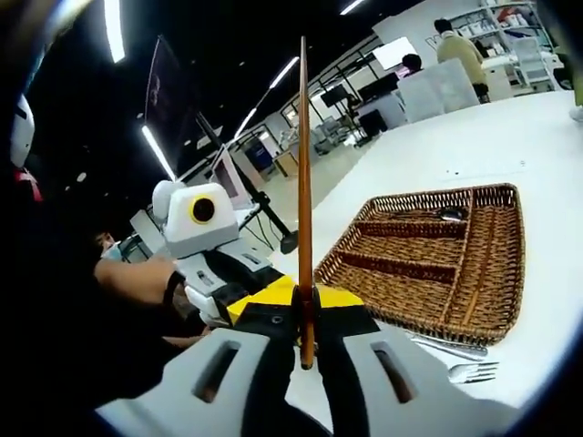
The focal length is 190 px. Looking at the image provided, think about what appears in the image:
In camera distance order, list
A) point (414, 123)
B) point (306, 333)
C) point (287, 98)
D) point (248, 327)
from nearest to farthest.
point (248, 327)
point (306, 333)
point (414, 123)
point (287, 98)

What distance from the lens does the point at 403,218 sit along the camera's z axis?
1.280ft

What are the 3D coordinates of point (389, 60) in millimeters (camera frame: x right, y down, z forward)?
(1306, -2119, 2047)

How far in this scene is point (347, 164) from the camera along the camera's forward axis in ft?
11.787

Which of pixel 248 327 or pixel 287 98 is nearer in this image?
pixel 248 327

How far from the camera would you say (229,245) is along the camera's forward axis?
0.187 m

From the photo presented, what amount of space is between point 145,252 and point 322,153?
6.136 metres

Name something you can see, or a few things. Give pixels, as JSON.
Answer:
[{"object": "fork", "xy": [474, 371]}, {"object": "knife", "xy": [446, 346]}]

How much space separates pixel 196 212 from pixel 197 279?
0.204 feet

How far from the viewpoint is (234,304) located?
0.373ft

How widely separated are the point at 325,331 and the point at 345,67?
5.791m

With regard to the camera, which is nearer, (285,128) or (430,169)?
(430,169)

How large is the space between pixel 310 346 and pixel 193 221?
0.144 metres

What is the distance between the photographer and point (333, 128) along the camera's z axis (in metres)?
4.949

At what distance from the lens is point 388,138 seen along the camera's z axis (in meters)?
0.948

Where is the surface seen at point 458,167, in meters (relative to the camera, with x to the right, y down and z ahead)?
(0.434, -0.099, 0.395)

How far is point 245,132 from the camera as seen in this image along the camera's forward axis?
229.55 inches

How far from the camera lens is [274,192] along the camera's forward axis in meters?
5.128
